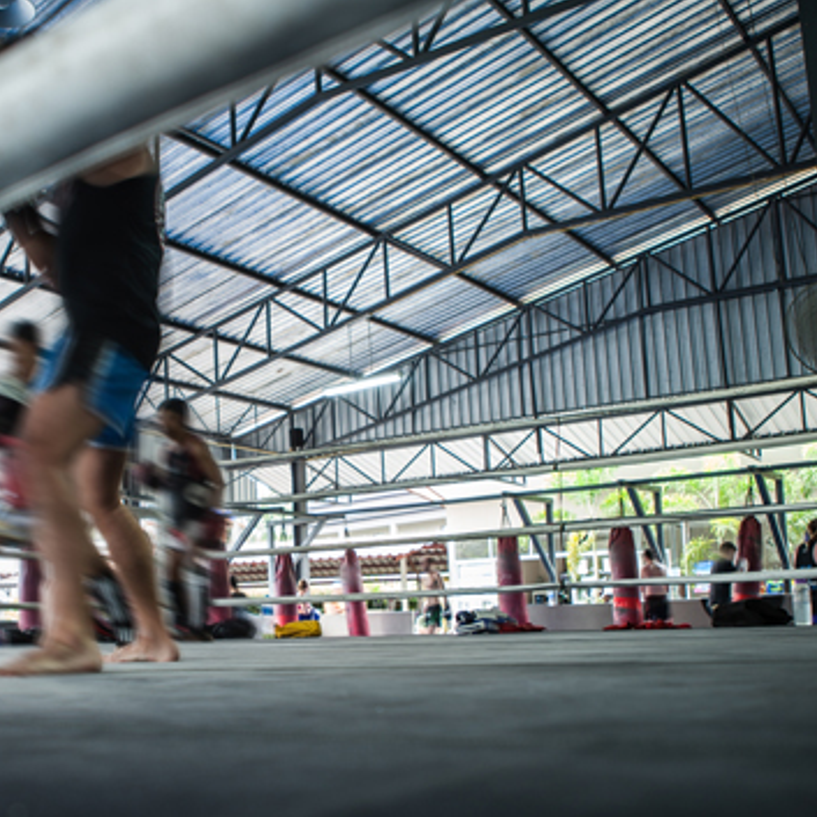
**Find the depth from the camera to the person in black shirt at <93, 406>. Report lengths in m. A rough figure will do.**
Maybe 2.6 meters.

